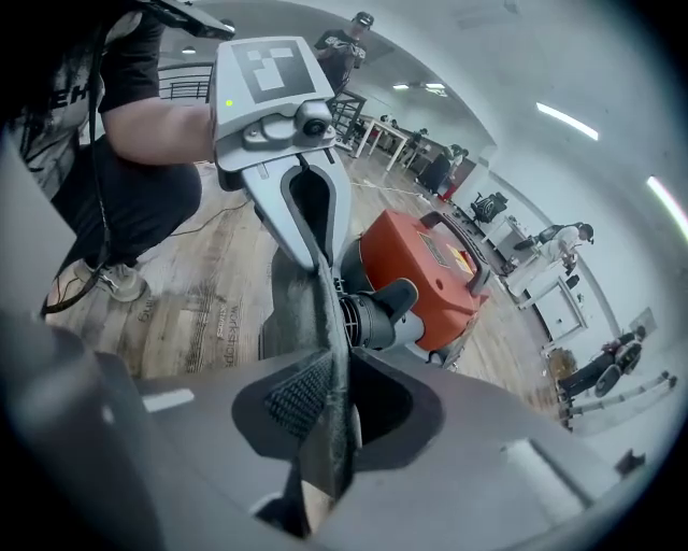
The surface at x=481, y=168 or the surface at x=194, y=262, farther from camera?

Probably the surface at x=481, y=168.

How far are the surface at x=272, y=186 and the surface at x=194, y=262 from each other?

About 58.2 cm, straight-line.

What's the straight distance from the surface at x=366, y=243 over to the surface at x=358, y=165?

I get 244.7 cm.

Quick one: depth of the surface at x=366, y=243?

That's 22.5 cm.

